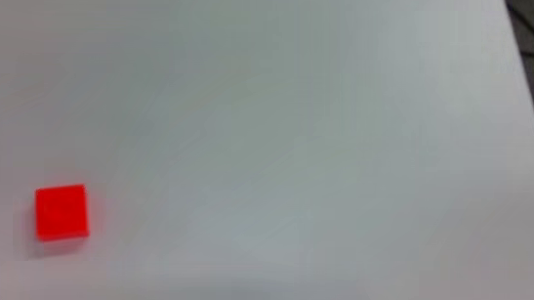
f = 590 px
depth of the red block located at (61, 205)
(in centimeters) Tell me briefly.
The red block located at (61, 205) lies at roughly 19 centimeters from the camera.
